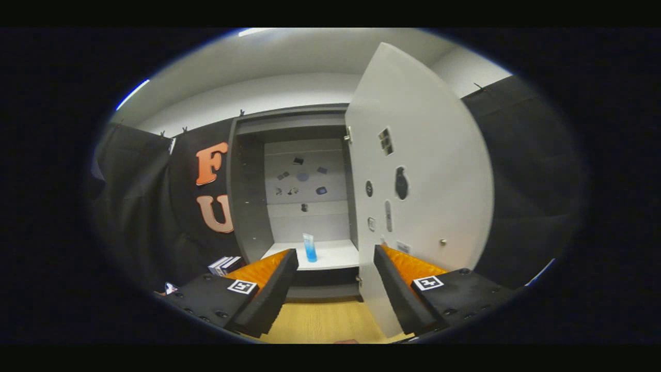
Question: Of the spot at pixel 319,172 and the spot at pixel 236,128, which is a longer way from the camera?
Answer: It would be the spot at pixel 319,172.

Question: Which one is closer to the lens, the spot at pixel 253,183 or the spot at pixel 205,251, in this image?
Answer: the spot at pixel 253,183

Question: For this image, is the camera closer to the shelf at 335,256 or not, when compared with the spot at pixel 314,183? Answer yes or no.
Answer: Yes.

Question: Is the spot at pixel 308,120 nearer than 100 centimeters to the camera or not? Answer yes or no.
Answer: Yes.

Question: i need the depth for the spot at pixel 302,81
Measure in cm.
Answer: Estimated at 125.9 centimeters.

